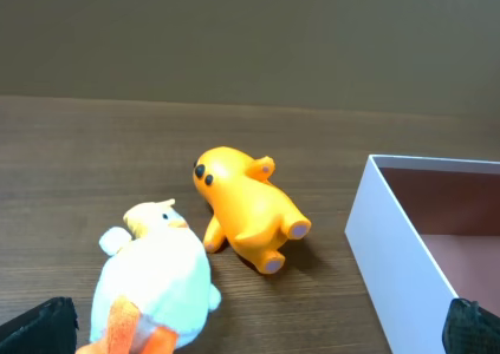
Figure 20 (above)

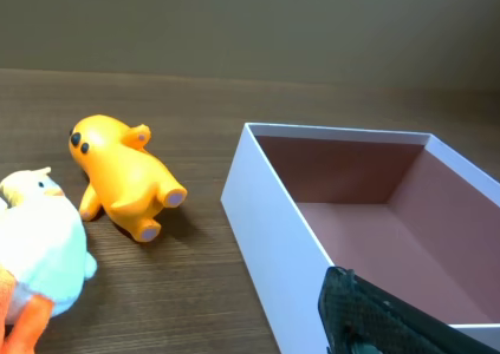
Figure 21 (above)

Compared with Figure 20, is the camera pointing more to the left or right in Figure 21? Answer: right
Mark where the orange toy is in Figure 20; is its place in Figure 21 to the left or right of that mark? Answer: left
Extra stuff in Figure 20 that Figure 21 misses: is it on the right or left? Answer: left
